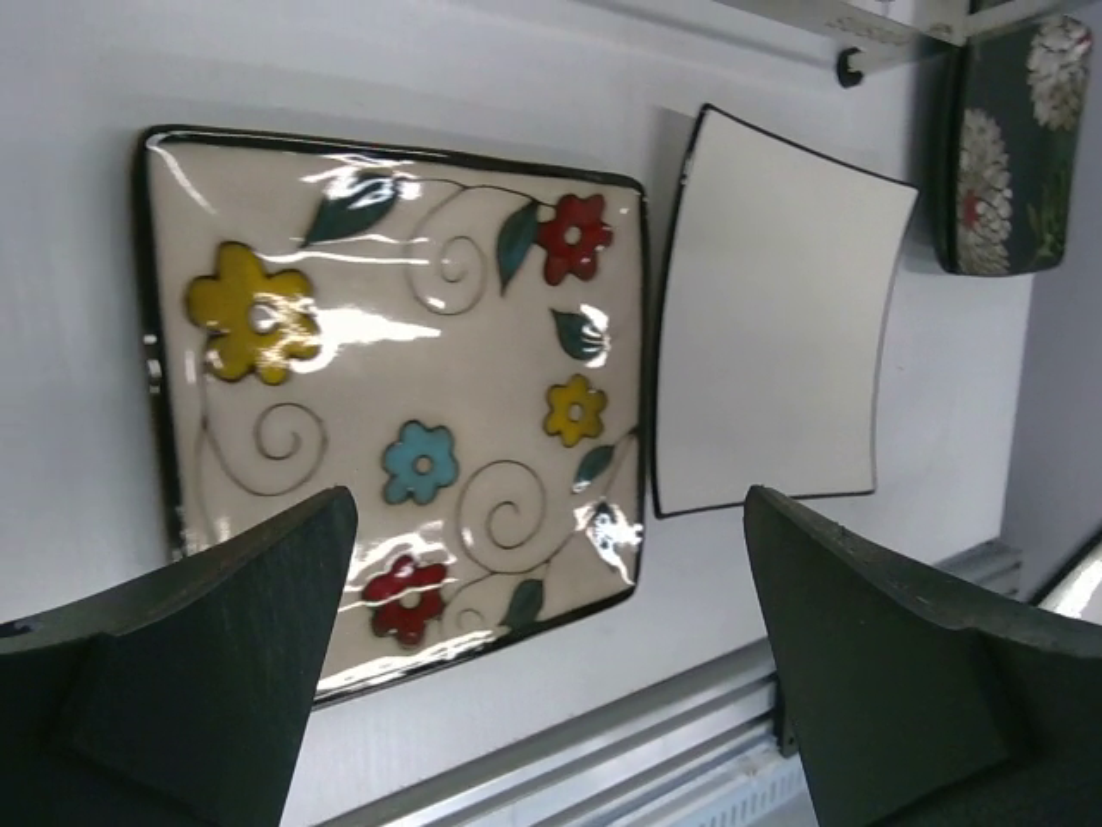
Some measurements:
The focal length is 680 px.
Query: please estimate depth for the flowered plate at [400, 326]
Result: 266 millimetres
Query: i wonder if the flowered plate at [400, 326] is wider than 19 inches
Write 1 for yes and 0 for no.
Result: 0
